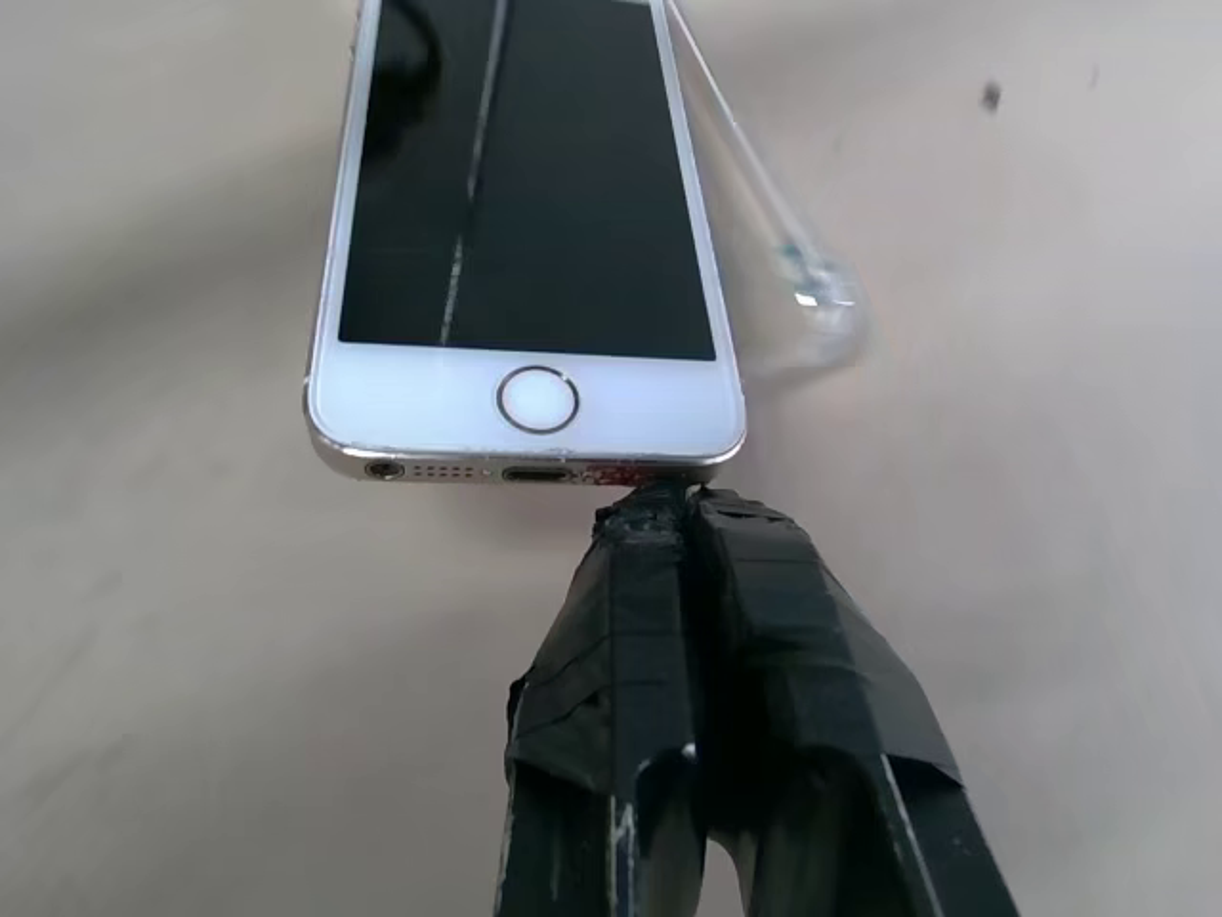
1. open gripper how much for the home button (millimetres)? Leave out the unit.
11
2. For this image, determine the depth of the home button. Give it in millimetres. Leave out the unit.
99
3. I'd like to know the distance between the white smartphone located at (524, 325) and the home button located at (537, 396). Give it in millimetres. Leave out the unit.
11
